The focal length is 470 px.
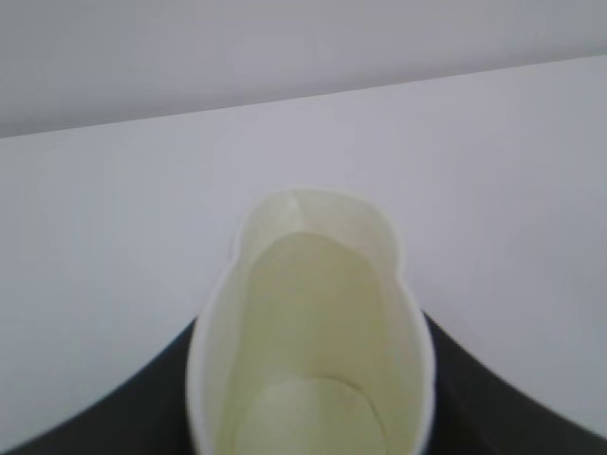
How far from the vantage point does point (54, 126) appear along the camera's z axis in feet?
1.242

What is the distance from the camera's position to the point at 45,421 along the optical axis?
0.176 metres

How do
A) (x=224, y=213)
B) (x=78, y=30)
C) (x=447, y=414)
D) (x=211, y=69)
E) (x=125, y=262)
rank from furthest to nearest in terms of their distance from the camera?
(x=211, y=69) > (x=78, y=30) > (x=224, y=213) > (x=125, y=262) > (x=447, y=414)

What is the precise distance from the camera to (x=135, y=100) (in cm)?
38.3

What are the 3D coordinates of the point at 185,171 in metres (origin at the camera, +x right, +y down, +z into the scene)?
(-0.079, -0.027, 0.312)

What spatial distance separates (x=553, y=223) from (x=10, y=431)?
10.79 inches

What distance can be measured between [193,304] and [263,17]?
9.68 inches

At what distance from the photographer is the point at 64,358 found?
7.79 inches

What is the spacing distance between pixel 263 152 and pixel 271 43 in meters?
0.109

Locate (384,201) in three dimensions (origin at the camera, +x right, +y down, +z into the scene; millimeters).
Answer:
(49, -7, 282)

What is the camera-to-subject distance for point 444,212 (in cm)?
27.3

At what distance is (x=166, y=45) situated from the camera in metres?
0.360

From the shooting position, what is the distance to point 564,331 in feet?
0.672

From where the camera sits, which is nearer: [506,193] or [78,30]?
[506,193]

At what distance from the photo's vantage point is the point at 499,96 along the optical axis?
397mm

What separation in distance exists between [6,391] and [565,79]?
46.7cm

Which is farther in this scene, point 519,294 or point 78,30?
point 78,30
